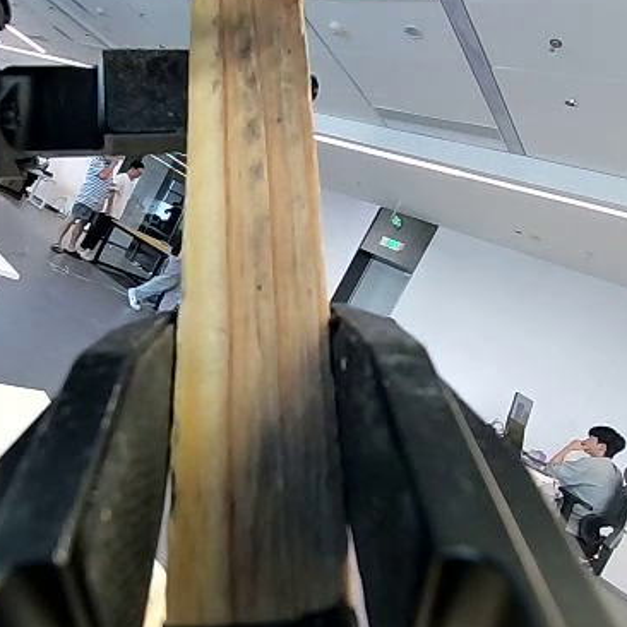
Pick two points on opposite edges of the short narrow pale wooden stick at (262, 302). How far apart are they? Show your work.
Actual size ≈ 2.5 cm
Edge pixels: (184, 302), (326, 302)
Size in pixels = 326 − 184 = 142 px
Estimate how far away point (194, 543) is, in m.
0.079
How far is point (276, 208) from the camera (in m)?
0.101
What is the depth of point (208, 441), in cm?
8.2
